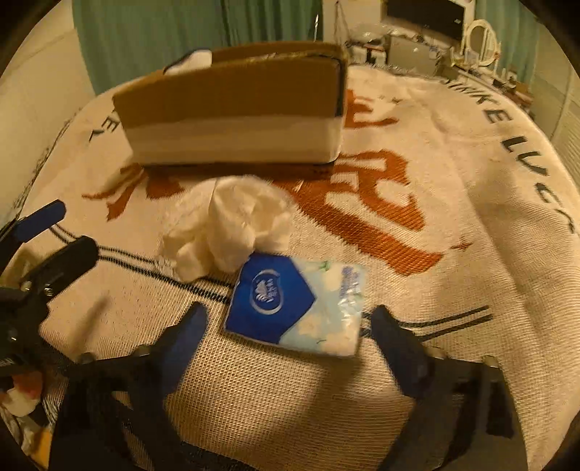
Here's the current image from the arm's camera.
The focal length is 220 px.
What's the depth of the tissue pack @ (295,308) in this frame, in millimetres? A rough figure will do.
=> Approximately 113 mm.
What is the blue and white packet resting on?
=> It is resting on a beige fabric with dark stripes and printed lettering.
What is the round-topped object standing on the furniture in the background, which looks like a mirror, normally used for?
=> A mirror is normally used for looking at your own reflection.
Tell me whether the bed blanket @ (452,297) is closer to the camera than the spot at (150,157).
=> Yep.
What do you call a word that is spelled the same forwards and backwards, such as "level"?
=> A word that reads the same in both directions is called a palindrome.
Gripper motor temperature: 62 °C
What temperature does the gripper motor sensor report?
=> 62 °C
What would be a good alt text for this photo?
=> A robot gripper's dark fingers around a small blue and white packet on beige printed fabric, with a crumpled white item and a box behind it.
